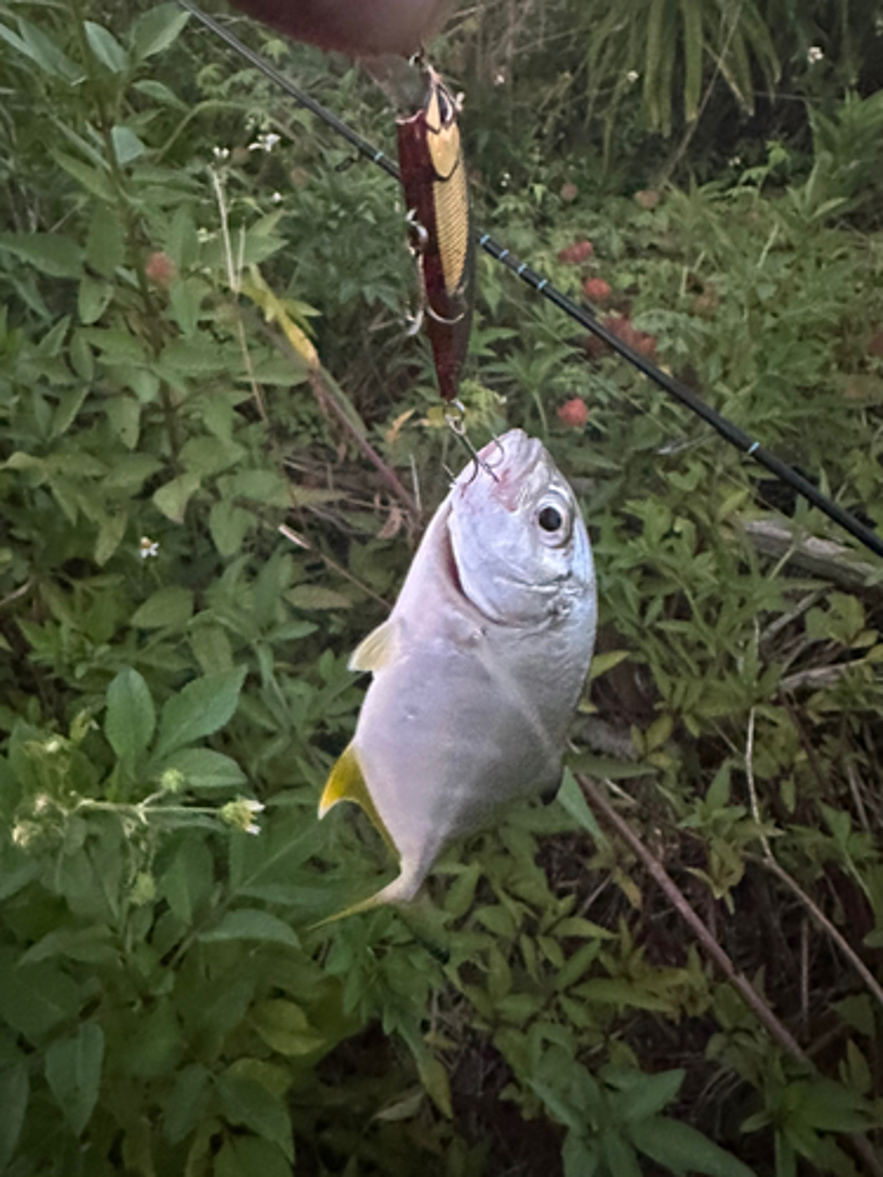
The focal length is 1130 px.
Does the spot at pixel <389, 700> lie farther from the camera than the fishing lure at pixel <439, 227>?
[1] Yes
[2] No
1
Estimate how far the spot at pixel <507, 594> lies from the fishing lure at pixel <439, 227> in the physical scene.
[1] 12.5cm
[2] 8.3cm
1
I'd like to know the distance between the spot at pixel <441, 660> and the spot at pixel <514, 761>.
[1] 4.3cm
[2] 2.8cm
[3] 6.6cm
1
